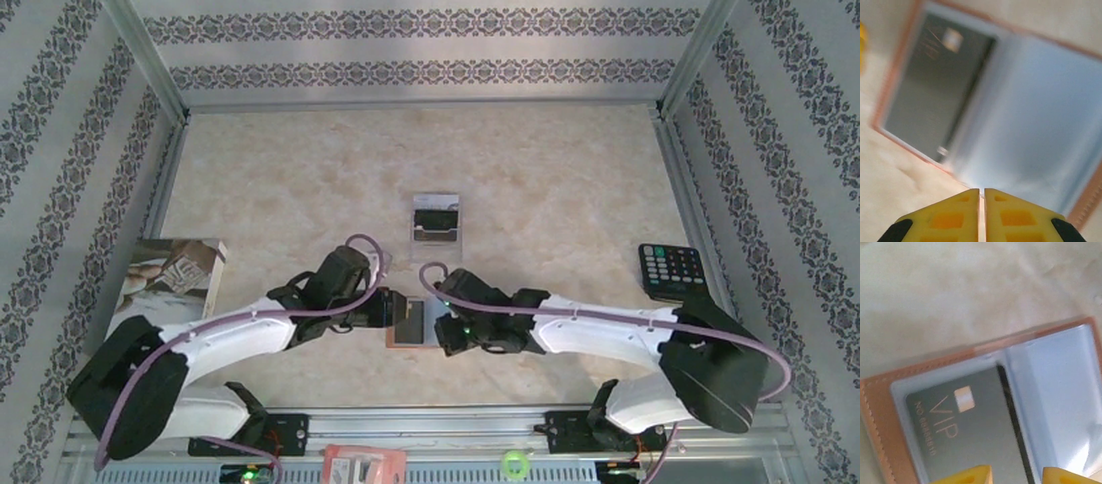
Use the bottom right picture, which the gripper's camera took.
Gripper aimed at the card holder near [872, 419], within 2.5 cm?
no
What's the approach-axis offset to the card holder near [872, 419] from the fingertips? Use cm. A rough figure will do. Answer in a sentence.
Along the tool axis, the card holder near [872, 419] sits beyond the tool tip by 3 cm.
